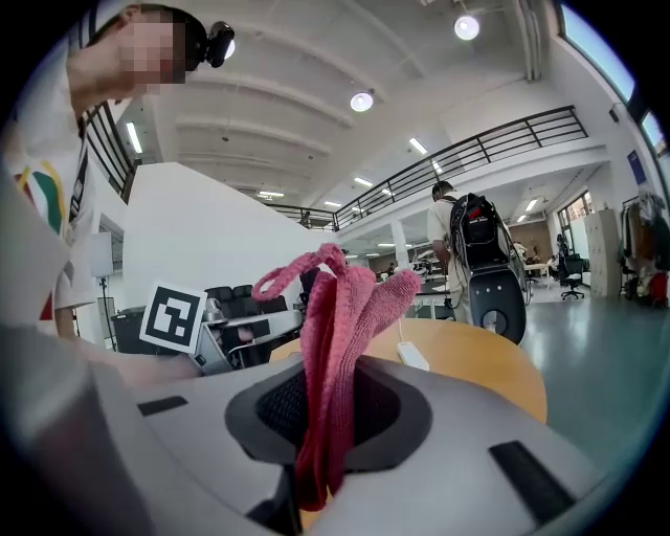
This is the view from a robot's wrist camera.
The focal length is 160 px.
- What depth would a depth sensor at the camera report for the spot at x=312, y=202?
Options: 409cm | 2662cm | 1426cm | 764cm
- 764cm
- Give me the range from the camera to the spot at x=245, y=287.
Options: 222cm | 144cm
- 222cm
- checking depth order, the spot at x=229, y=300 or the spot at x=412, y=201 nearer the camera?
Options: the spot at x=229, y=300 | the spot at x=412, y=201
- the spot at x=229, y=300
